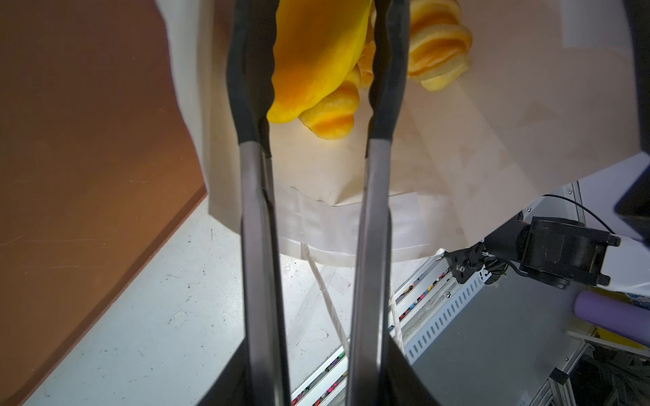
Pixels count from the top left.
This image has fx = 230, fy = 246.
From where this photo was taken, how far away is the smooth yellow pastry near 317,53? That's 147 millimeters.
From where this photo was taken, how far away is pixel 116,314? That's 230 millimeters.
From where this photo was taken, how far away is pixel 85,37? That's 200 millimeters.
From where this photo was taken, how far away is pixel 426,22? That's 143 millimeters.
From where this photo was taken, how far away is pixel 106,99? That's 209 millimeters.
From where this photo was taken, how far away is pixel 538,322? That's 531 millimeters.
